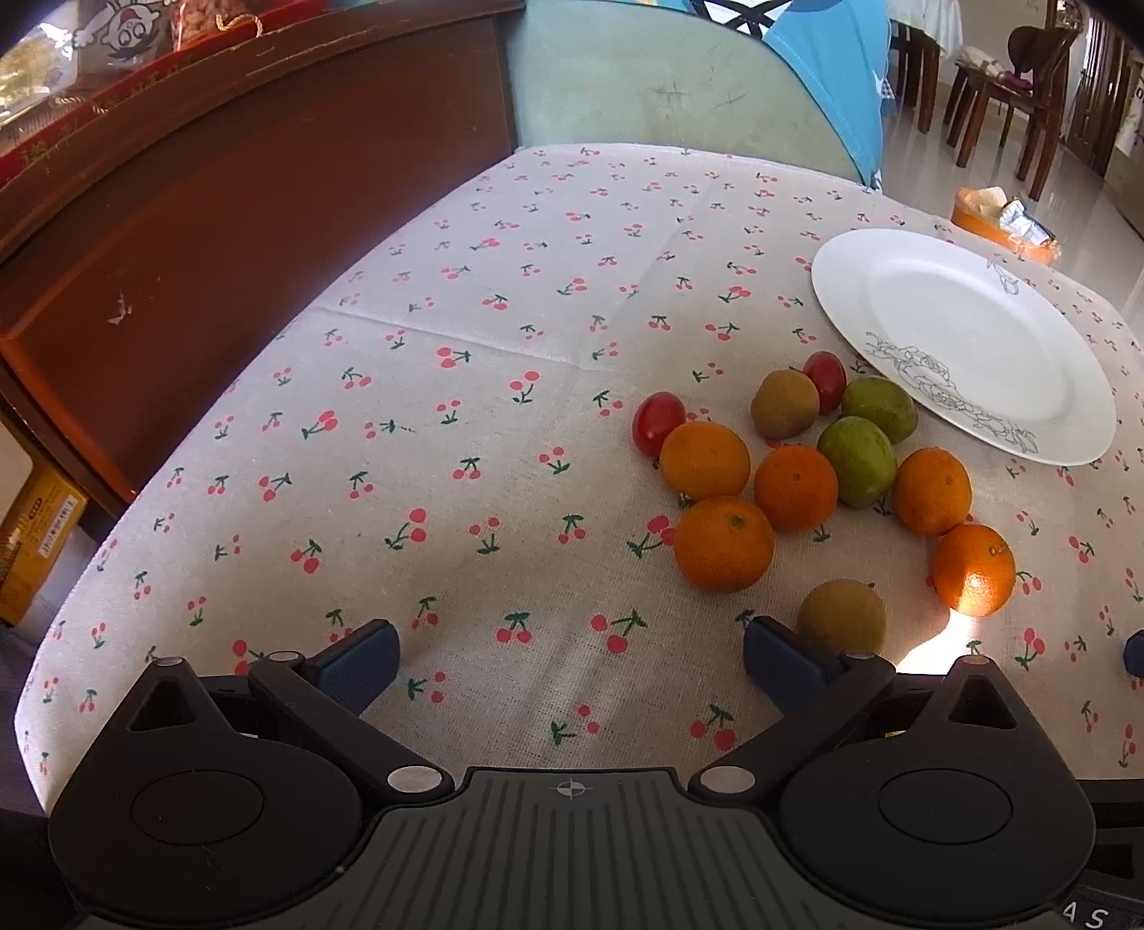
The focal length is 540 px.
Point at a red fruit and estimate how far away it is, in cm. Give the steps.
Location: (661, 411)
Edge pixels: (636, 445), (676, 396)
Size in pixels = √((676 - 636)² + (445 - 396)²) = 63 px
Physical size ≈ 2.4 cm
Depth = focal length · physical size / size in pixels = 540 · 2.4 / 63 = 20.6 cm
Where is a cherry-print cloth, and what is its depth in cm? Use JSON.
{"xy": [427, 460], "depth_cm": 20.4}
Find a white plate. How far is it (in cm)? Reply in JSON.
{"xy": [939, 317], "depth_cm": 24.0}
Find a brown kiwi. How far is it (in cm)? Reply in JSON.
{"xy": [784, 408], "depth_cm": 18.8}
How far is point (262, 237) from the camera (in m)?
0.242
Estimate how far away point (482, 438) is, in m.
0.209
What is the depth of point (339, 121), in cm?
24.7
